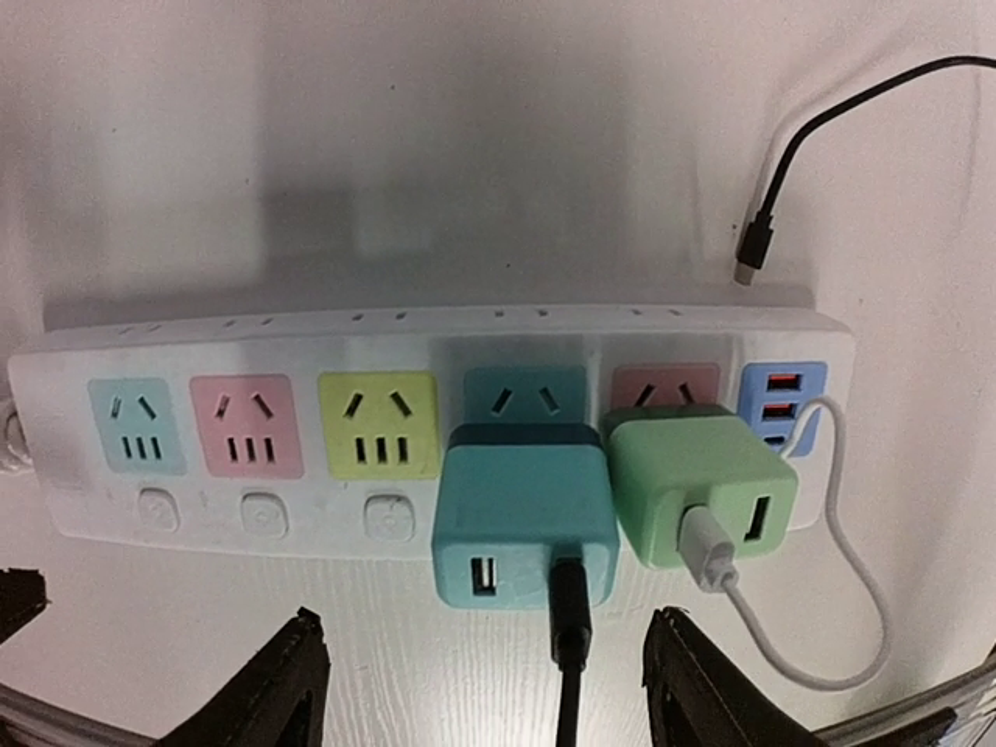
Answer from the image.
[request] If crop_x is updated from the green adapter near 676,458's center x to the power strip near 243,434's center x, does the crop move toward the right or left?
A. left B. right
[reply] A
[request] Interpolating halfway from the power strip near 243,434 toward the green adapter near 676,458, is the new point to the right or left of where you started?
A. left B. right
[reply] B
